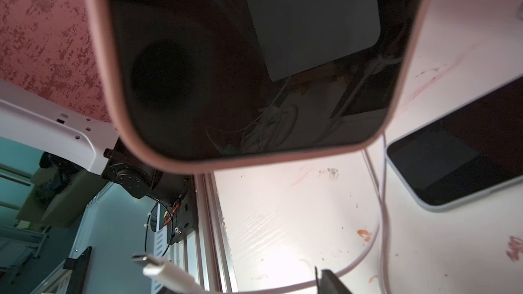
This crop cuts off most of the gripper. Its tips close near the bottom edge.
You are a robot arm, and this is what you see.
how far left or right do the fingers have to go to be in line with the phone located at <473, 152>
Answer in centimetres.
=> 18.3 cm to the right.
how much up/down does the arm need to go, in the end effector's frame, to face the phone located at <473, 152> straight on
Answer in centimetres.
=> 2.4 cm up.
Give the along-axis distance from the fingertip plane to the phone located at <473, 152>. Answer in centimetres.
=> 9.2 cm.
